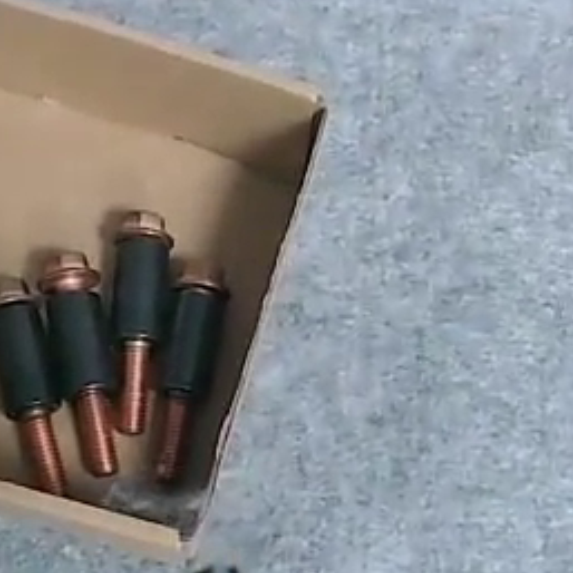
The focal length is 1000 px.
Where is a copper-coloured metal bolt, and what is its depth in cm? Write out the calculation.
Pixel: (10, 317)
Opposite edges: (1, 393), (53, 380)
Size in pixels = √((53 − 1)² + (393 − 380)²) = 54 px
Actual size ≈ 1.7 cm
Distance = focal length × actual size / size in pixels = 1000 × 1.7 / 54 = 31.5 cm
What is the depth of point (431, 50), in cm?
38.4
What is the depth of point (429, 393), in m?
0.345
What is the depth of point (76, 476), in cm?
32.7
